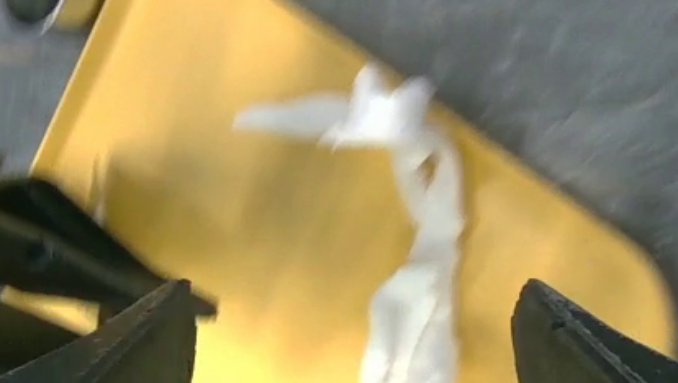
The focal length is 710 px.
Depth comparison between the spot at (94, 161) and the spot at (313, 166): which is farther?
The spot at (94, 161).
Depth comparison between the spot at (326, 377) and the spot at (628, 69): which is farther?
The spot at (326, 377).
how far away is the spot at (372, 167) from the camera in this shot
Give it in cm.
27.3 cm.
Tell me how far into the scene the spot at (444, 33) sits, measured from the camera. Give it in cm.
26.3 cm.
Checking: how far is the spot at (402, 12) from my camera right now? Give it in cm.
27.5 cm.
